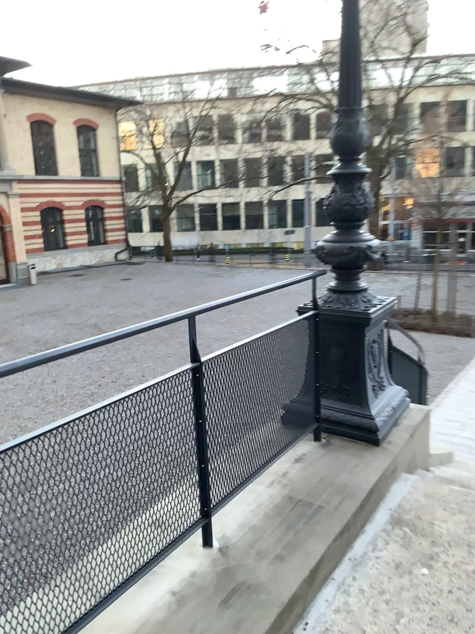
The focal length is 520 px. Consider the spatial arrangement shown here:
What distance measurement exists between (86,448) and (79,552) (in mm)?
328

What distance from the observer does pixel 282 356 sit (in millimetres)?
2666

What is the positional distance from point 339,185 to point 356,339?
90 cm

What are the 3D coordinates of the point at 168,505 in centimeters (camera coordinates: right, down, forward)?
(-26, 75, 201)

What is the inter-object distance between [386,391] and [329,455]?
2.33ft

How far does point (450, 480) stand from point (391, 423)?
444mm

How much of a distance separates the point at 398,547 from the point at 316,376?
0.99m

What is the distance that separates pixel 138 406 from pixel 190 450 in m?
0.39

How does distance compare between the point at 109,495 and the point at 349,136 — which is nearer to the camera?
the point at 109,495

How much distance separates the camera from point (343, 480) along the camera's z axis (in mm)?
2641

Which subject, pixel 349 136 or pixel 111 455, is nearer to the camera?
pixel 111 455

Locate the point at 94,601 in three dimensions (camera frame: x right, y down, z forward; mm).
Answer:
(-494, 1012, 1814)

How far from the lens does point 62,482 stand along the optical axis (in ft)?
5.10

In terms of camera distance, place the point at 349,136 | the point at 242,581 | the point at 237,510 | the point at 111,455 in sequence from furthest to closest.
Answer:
the point at 349,136, the point at 237,510, the point at 242,581, the point at 111,455

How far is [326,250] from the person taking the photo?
3043 mm

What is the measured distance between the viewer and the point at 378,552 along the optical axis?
2.34 meters

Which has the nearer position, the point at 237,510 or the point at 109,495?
the point at 109,495

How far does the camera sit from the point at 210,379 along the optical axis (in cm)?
216

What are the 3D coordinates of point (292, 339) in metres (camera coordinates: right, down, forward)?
(0.29, 0.15, 2.74)

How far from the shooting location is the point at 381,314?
11.0 ft

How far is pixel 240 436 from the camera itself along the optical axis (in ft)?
7.83

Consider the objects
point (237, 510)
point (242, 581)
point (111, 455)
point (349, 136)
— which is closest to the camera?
point (111, 455)

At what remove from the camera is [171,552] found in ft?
6.98
